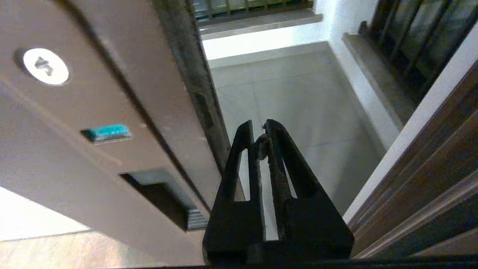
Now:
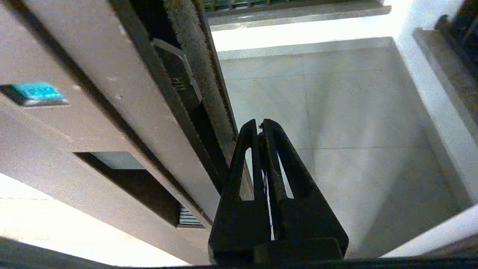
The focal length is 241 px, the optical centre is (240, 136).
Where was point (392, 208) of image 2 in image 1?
[341, 197]
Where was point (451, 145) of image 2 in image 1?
[384, 133]
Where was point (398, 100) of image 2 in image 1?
[337, 98]
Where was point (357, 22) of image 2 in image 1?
[295, 30]
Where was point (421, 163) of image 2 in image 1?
[361, 153]
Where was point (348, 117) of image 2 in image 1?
[296, 118]
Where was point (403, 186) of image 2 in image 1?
[348, 175]
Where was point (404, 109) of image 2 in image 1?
[343, 106]
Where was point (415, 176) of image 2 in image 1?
[357, 164]
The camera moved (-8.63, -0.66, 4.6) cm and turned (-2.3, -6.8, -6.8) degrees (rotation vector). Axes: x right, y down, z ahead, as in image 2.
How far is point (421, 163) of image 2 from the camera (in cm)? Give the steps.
In image 1: (361, 153)
Lens distortion: small
With the camera's turn undone = (361, 153) rotated by (2.3, 6.8, 6.8) degrees = (396, 161)
Parallax in x = 396 - 421 = -25 px
Pixels from centre = 396 - 240 = 156 px
Depth = (focal length × move right - pixels from centre × move ahead) / parallax = (241 × (-8.63) - 156 × 4.6) / (-25) = (-2079.83 - 717.6) / (-25) = -2797.43 / (-25) = 111.9 cm
